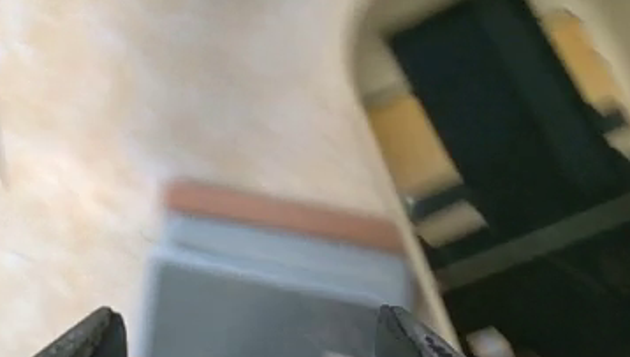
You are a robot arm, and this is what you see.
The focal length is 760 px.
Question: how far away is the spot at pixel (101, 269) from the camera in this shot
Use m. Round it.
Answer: 0.30 m

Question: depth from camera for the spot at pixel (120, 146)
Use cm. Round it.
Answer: 31 cm

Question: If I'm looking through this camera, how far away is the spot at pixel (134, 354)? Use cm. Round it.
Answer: 28 cm

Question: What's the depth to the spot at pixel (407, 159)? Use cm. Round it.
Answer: 28 cm

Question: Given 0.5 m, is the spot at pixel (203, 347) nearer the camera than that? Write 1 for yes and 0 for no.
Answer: 1

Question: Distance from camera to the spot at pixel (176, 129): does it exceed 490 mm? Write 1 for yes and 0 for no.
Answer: 0

